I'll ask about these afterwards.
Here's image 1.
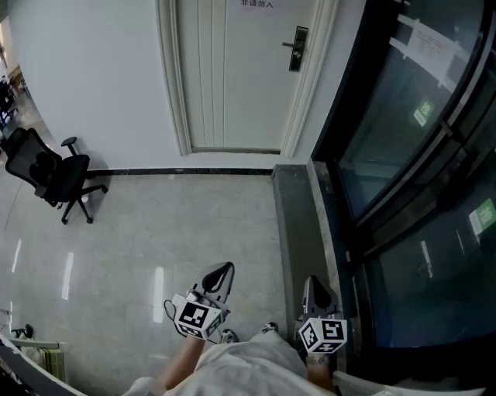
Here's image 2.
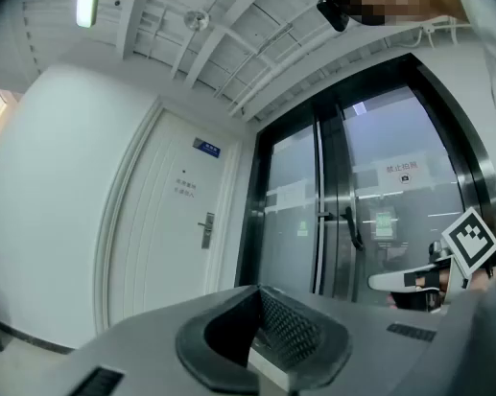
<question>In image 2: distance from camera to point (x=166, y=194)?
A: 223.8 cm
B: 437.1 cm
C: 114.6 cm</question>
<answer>C: 114.6 cm</answer>
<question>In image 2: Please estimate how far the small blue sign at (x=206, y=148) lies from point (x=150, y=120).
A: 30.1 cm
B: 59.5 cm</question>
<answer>B: 59.5 cm</answer>
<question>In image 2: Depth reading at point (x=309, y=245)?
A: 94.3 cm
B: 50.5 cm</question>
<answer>A: 94.3 cm</answer>
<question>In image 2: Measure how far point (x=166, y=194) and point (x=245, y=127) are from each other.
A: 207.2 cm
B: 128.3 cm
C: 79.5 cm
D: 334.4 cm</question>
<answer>B: 128.3 cm</answer>
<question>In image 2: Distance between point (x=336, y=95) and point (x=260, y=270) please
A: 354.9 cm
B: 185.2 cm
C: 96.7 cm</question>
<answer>B: 185.2 cm</answer>
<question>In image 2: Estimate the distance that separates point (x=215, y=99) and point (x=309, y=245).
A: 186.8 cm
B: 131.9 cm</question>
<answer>A: 186.8 cm</answer>
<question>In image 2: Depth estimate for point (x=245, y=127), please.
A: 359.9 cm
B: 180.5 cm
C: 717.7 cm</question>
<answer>B: 180.5 cm</answer>
